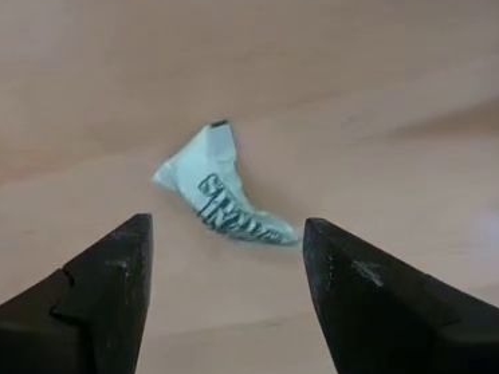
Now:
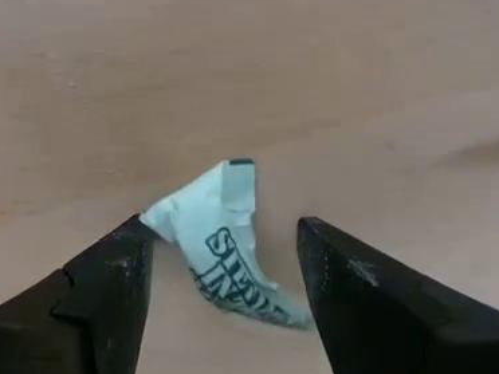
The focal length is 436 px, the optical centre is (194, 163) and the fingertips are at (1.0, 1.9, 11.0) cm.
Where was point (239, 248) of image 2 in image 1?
[229, 187]
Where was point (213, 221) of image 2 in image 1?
[205, 171]
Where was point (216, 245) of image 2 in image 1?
[207, 188]
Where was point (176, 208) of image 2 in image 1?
[175, 166]
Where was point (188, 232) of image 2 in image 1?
[186, 181]
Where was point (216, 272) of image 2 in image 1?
[211, 208]
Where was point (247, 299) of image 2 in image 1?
[240, 224]
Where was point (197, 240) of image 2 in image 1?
[194, 186]
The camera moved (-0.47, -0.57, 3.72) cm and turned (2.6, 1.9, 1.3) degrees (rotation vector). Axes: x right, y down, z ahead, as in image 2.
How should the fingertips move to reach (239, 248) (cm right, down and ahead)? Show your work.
In image 1: (229, 187)
Lens distortion: small
With the camera's turn undone = (229, 187) rotated by (-2.6, -1.9, -1.3) degrees = (215, 206)
Disparity in y = 206 - 248 = -42 px
Pixels from centre = 206 - 163 = 43 px
Depth = (focal length × move down - pixels from centre × move ahead) / disparity = (436 × (-0.57) - 43 × 3.72) / (-42) = (-248.52 - 159.96) / (-42) = -408.48 / (-42) = 9.7 cm
Right of the camera = (x - centre x) × depth / focal length = (239 - 194) × 9.7 / 436 = 1.0 cm
Down from the camera = (y - centre y) × depth / focal length = (248 - 163) × 9.7 / 436 = 1.9 cm
From the fingertips = (right, down, depth) - fingertips = (1.0, 1.9, 9.7) - (1.0, 1.9, 11.0) = (0.0, 0.0, -1.3) cm
Is that point where the fingertips would close? yes
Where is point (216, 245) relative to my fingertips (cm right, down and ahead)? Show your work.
In image 1: (207, 188)
Lens distortion: small
With the camera's turn undone = (207, 188) rotated by (-2.6, -1.9, -1.3) degrees = (193, 208)
Disparity in y = 208 - 245 = -37 px
Pixels from centre = 208 - 163 = 45 px
Depth = (focal length × move down - pixels from centre × move ahead) / disparity = (436 × (-0.57) - 45 × 3.72) / (-37) = (-248.52 - 167.4) / (-37) = -415.92 / (-37) = 11.2 cm
Right of the camera = (x - centre x) × depth / focal length = (216 - 194) × 11.2 / 436 = 0.6 cm
Down from the camera = (y - centre y) × depth / focal length = (245 - 163) × 11.2 / 436 = 2.1 cm
From the fingertips = (right, down, depth) - fingertips = (0.6, 2.1, 11.2) - (1.0, 1.9, 11.0) = (-0.4, 0.2, 0.2) cm
Is that point where the fingertips would close? yes
